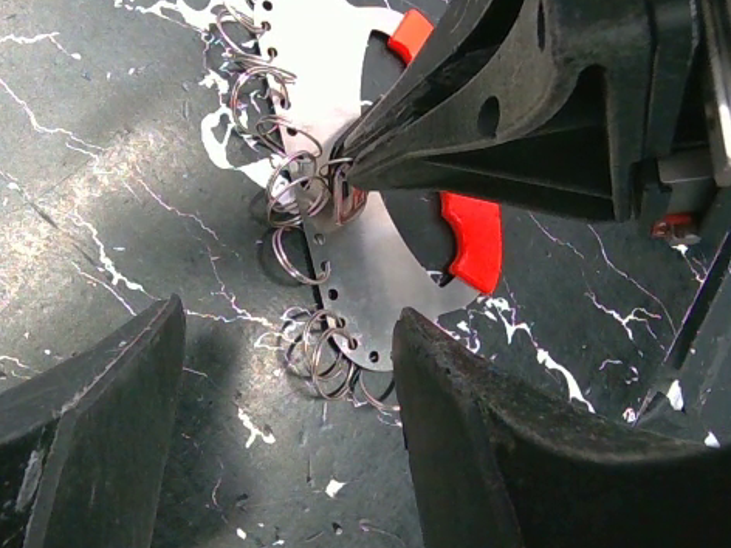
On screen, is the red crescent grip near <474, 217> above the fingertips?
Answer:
Yes.
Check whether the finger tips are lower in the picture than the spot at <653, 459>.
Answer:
No.
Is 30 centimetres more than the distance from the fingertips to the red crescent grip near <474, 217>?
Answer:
Yes.
